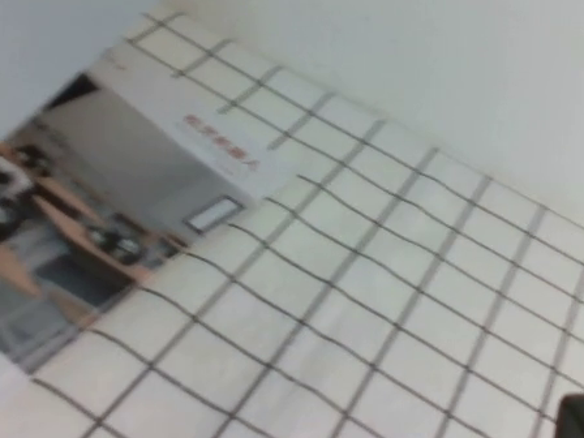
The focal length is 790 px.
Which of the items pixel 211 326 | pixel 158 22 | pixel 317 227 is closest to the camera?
pixel 211 326

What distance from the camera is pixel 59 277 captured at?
1.311ft

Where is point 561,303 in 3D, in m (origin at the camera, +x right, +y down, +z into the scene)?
(0.179, 0.056, 0.527)

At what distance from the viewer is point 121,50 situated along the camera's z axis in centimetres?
56.7

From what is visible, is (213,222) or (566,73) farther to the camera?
(566,73)

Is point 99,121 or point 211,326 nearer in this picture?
point 211,326

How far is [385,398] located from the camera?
41.8cm

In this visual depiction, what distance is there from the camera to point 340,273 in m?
0.477

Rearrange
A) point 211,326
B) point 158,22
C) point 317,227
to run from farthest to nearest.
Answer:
point 158,22
point 317,227
point 211,326

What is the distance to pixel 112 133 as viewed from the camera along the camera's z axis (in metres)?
0.497

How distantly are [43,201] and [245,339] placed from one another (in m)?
0.135

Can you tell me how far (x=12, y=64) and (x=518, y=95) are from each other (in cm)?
33.7

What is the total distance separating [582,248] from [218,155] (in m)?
0.275

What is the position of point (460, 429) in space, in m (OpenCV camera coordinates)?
(0.090, 0.112, 0.420)

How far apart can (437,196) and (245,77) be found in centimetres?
16.9

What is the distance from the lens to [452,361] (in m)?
0.454

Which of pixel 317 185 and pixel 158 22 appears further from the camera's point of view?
pixel 158 22

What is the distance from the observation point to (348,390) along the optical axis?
1.354ft

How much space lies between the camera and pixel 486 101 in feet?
1.891

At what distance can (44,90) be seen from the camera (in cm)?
42.0

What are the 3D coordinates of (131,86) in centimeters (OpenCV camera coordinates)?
(-10.9, -8.9, 53.9)

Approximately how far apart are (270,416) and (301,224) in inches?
5.79

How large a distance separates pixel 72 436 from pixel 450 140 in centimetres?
37.4
